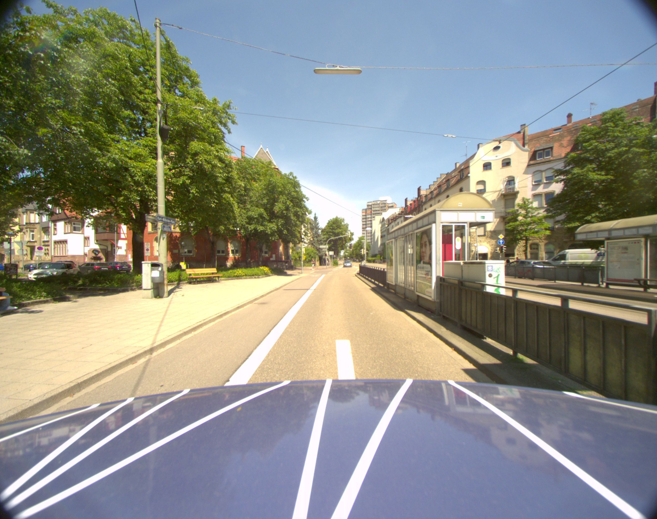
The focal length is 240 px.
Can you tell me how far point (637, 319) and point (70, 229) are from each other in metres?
64.0

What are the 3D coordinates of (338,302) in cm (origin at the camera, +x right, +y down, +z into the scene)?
(38, 163, 890)

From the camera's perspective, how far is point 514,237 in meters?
31.9

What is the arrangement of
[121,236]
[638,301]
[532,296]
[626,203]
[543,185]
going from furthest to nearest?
[121,236]
[543,185]
[626,203]
[532,296]
[638,301]

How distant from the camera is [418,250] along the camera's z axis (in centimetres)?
665

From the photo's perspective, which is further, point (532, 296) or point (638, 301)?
point (532, 296)

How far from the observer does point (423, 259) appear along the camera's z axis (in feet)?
20.6

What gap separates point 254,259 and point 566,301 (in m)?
35.6

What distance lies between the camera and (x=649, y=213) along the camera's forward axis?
15.4 meters

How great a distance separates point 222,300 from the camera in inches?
374

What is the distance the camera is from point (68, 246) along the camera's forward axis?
4183 centimetres

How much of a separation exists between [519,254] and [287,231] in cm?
3503

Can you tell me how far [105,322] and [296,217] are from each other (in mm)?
18690

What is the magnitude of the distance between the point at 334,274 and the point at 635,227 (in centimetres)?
2137

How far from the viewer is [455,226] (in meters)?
5.57

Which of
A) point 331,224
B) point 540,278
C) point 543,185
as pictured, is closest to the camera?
point 540,278

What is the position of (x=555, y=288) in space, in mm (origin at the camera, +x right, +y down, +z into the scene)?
(10726, 1391, 11159)

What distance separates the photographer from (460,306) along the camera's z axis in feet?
14.9

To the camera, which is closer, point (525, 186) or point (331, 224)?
point (525, 186)

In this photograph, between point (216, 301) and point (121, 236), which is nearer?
point (216, 301)

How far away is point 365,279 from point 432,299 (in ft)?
41.4

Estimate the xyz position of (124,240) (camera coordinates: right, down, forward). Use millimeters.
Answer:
(-35934, -3293, 42055)

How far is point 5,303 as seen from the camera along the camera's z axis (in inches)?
226
